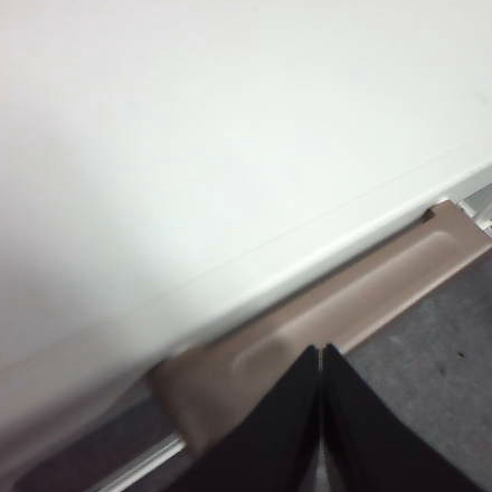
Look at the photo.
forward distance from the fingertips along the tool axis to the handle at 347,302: 45 mm
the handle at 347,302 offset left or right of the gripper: 8 mm to the right
